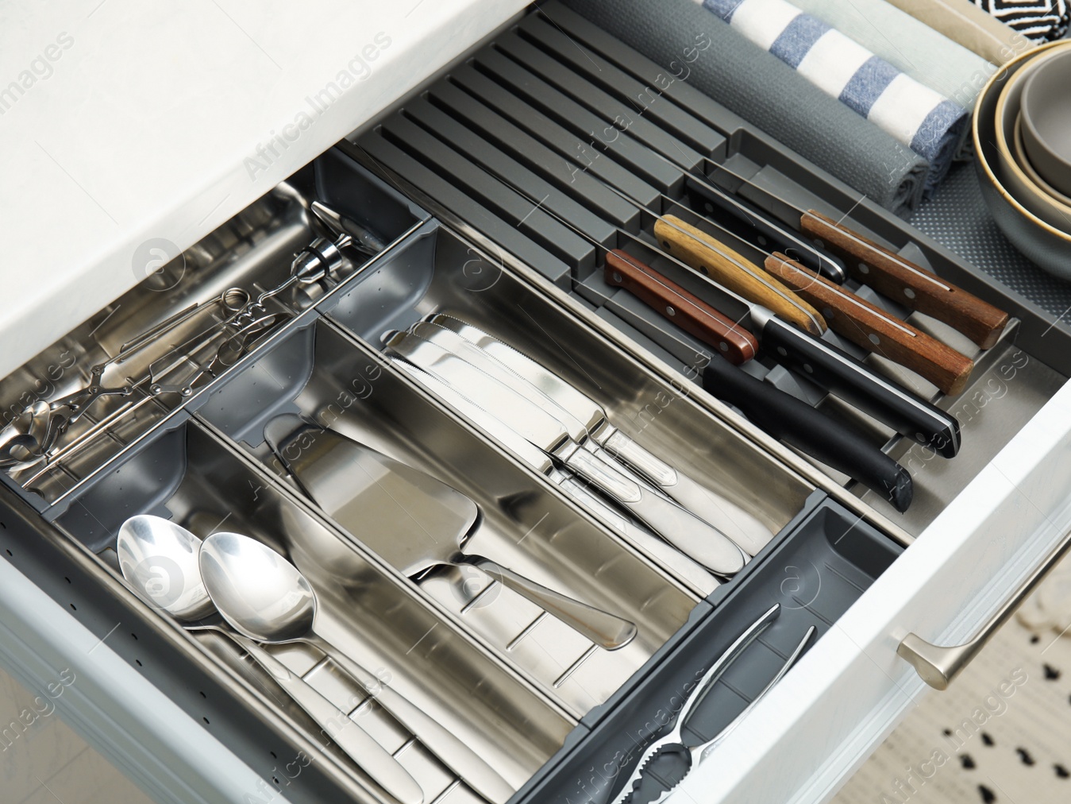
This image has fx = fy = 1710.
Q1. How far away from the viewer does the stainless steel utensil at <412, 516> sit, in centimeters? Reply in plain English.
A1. The camera is separated from the stainless steel utensil at <412, 516> by 81.4 centimeters.

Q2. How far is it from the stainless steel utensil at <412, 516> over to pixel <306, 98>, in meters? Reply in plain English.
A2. The straight-line distance between the stainless steel utensil at <412, 516> and pixel <306, 98> is 0.202 meters.

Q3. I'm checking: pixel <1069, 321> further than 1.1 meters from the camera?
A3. No.

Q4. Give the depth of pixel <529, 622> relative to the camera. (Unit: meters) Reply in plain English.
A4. The distance from the camera to pixel <529, 622> is 0.799 meters.

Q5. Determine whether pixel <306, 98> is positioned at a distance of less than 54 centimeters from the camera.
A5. No.

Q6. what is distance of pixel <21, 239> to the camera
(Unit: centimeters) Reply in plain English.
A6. The z-distance from the camera to pixel <21, 239> is 70.2 centimeters.

